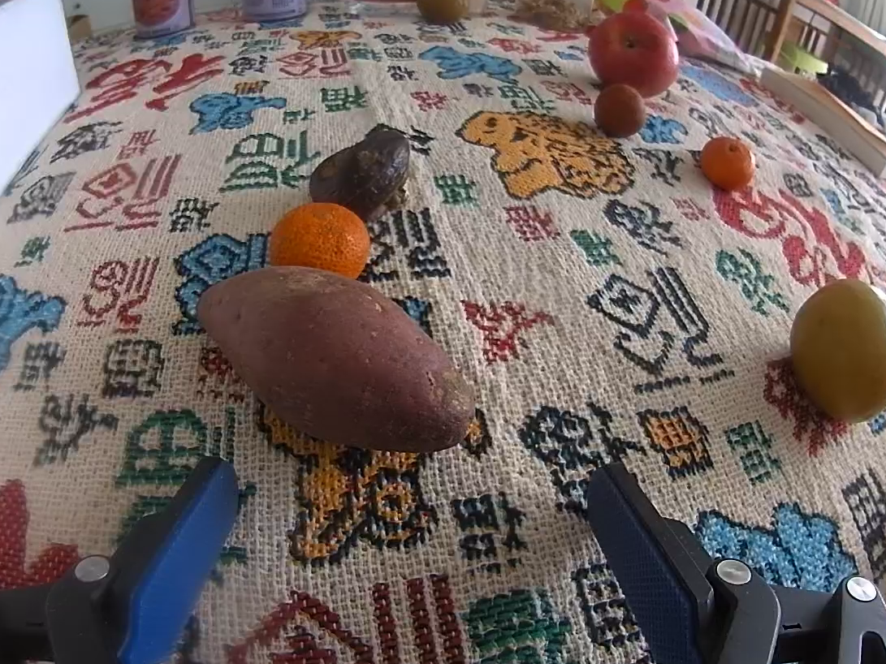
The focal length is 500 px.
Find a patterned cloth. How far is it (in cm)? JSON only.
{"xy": [413, 657], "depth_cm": 9.3}
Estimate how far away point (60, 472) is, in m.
0.114
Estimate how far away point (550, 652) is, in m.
0.094
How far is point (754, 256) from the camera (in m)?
0.196
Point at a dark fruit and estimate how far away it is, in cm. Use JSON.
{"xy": [620, 110], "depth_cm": 24.8}
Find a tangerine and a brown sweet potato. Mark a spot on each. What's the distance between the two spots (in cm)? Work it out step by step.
Tangerine: pixel (724, 158), depth ≈ 22.5 cm
Brown sweet potato: pixel (336, 360), depth ≈ 10.7 cm
Difference across the image ≈ 21.5 cm
Depth difference = 22.5 − 10.7 = 11.8 cm
Total distance = √(difference across the image² + depth difference²) = √(21.5² + 11.8²) = 24.5 cm
